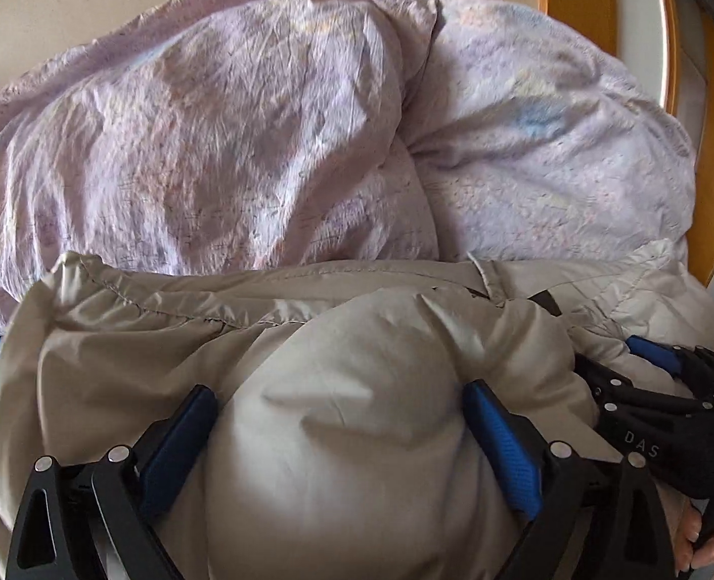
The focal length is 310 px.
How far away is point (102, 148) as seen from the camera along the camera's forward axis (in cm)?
15.6

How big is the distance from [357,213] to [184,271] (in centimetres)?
12.2

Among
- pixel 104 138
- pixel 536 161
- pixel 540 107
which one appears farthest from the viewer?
pixel 536 161

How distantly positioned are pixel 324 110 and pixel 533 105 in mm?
186

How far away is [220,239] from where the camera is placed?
0.19 meters

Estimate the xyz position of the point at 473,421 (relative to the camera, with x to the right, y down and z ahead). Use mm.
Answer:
(41, 45, 96)

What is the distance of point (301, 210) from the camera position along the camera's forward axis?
0.621 ft

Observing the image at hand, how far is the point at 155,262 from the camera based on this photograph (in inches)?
7.12

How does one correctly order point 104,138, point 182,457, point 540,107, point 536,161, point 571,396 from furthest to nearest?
point 536,161
point 540,107
point 104,138
point 571,396
point 182,457

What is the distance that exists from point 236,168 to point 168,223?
57 mm

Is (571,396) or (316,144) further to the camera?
(316,144)

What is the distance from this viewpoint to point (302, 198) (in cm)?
18.7

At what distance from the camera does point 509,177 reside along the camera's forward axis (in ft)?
0.81

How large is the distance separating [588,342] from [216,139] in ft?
0.90

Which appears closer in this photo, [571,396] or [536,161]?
[571,396]

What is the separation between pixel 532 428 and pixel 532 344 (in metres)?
0.05

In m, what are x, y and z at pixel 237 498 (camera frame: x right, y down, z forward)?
(-0.033, 0.060, 0.070)

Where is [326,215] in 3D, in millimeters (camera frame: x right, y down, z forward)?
(-19, -49, 199)

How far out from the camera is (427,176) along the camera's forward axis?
0.26 metres

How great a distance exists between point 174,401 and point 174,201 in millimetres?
131

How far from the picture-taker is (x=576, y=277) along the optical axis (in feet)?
0.68

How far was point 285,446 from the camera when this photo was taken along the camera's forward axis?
0.08 metres

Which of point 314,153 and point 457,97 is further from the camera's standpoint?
point 457,97
